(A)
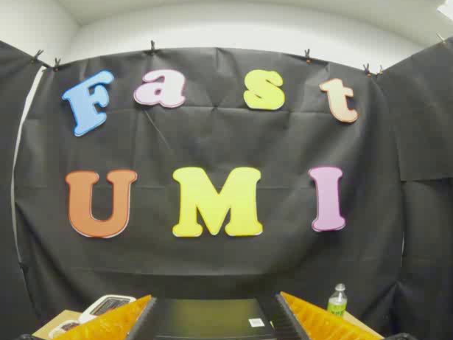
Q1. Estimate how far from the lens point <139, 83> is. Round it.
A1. About 1.06 m.

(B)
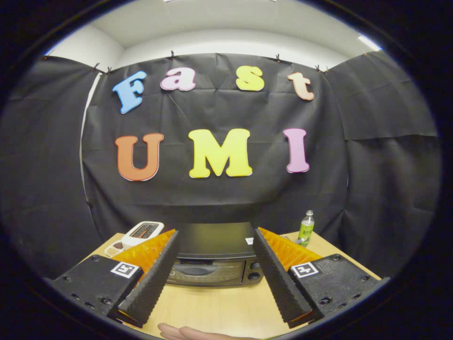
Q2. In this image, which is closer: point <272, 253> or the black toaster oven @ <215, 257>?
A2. That's point <272, 253>.

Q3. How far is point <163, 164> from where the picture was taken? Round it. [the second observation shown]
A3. Around 0.80 m.

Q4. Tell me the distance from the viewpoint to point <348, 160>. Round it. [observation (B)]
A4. 0.86 m.

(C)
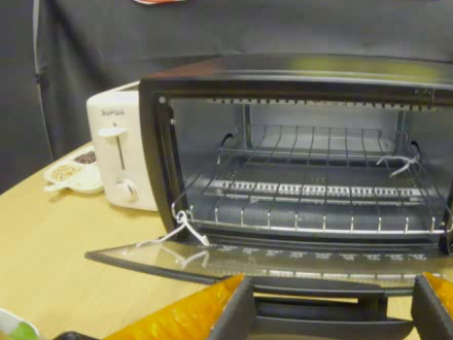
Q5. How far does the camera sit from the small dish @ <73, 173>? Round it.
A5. Roughly 0.52 m from the viewpoint.

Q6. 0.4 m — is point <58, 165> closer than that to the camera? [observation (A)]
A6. nope

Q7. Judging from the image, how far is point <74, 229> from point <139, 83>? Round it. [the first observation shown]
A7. That's roughly 0.81 m.

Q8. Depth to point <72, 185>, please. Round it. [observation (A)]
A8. Looks like 0.86 m.

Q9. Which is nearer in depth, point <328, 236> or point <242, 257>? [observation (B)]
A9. I'd say point <242, 257>.

